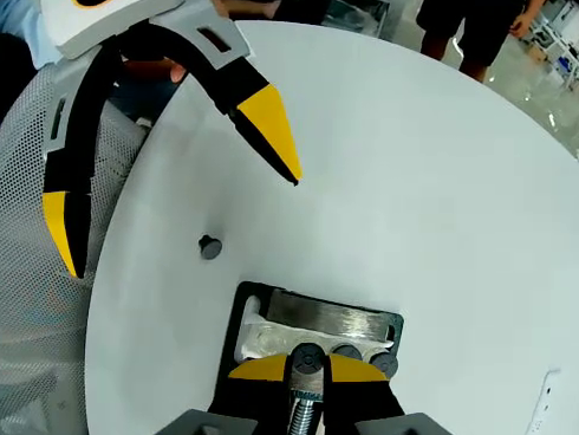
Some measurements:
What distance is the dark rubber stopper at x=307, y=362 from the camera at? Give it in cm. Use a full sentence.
Looking through the camera, the dark rubber stopper at x=307, y=362 is about 10.5 centimetres away.
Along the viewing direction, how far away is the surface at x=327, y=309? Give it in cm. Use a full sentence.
From the lens, the surface at x=327, y=309 is about 14.7 centimetres away.
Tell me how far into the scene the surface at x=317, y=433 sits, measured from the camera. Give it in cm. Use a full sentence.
From where the picture was taken, the surface at x=317, y=433 is about 13.0 centimetres away.
